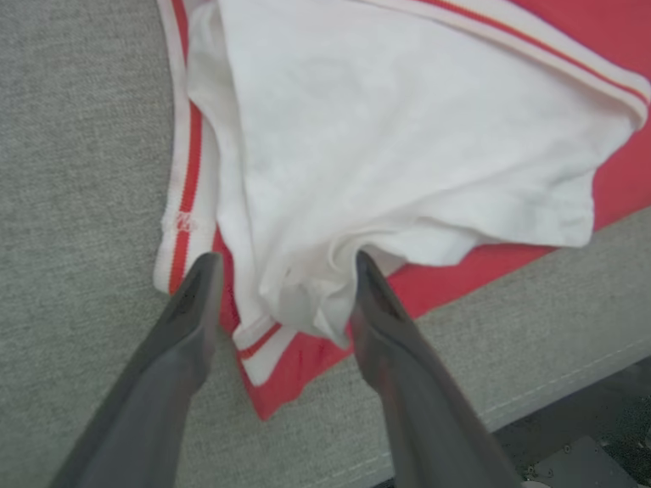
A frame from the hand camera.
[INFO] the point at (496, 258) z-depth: 0.15 metres.
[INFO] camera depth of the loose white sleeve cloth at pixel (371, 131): 0.13 metres.
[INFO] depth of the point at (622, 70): 0.17 metres.
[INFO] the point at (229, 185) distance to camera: 0.12 metres.
